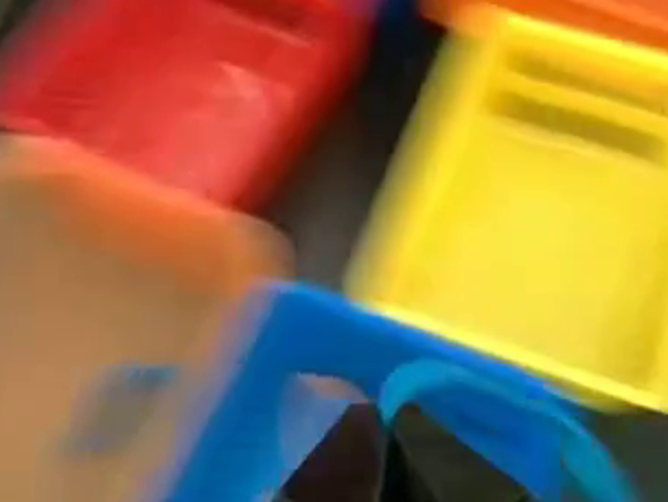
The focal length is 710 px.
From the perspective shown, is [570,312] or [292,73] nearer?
[570,312]

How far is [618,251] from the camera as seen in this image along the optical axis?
1.055ft

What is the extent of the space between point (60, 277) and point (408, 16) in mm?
229

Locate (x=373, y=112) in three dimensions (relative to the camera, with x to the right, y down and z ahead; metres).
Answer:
(0.020, -0.070, 0.369)

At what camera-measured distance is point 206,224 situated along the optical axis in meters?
0.271

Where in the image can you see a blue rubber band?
(577, 465)

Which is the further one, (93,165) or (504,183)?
(504,183)

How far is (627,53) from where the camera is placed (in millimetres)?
307

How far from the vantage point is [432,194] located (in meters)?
0.287

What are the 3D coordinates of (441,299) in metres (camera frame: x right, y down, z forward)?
(0.047, 0.022, 0.311)

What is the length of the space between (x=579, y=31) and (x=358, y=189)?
0.387 feet

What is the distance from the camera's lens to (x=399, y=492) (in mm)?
84

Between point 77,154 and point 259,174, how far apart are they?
2.93 inches

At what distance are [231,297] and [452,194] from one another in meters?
0.109

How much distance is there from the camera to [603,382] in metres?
0.236

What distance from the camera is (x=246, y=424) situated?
0.262 meters

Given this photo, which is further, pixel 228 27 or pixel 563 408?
pixel 228 27

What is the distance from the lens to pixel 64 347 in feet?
1.000
